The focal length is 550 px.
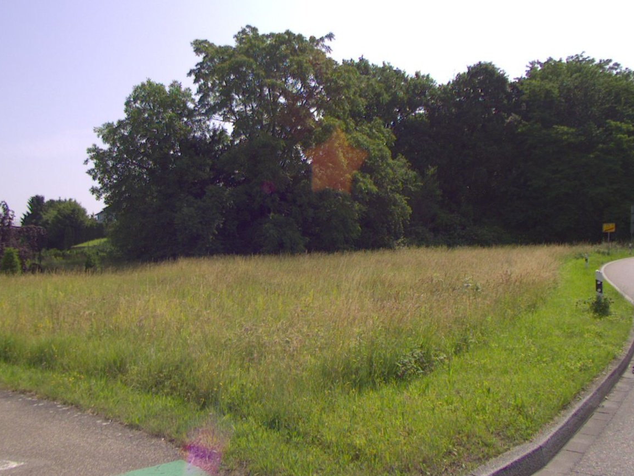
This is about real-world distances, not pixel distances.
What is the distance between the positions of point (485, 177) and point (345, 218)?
101 feet

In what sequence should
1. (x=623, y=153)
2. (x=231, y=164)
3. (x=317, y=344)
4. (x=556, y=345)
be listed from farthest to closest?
(x=623, y=153) → (x=231, y=164) → (x=556, y=345) → (x=317, y=344)

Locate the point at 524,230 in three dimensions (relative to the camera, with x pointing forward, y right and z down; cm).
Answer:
(6727, 2327, -69)

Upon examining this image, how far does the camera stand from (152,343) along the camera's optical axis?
6.78 meters

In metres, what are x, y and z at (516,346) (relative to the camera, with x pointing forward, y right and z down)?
(8.60, 2.89, 1.56)

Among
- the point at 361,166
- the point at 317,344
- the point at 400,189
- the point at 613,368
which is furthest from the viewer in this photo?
the point at 400,189

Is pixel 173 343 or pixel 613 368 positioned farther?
pixel 613 368

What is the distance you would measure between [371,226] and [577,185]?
26.3 m

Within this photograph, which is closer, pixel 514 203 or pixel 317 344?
pixel 317 344

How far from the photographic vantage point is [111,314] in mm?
8410

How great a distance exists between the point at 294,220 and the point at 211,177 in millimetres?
8175

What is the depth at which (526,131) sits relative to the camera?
71.4 meters

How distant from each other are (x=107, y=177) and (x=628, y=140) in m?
54.9

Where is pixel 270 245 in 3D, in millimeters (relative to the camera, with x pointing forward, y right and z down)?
(41270, -3525, 545)

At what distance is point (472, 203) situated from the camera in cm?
7150

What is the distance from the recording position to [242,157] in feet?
136

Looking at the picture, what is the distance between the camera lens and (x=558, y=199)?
67989 millimetres

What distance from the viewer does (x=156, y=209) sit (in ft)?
145

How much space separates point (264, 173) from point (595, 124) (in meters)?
43.7

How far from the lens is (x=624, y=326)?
10.7 metres

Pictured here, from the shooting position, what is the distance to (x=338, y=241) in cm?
4757

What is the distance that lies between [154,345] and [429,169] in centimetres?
6270
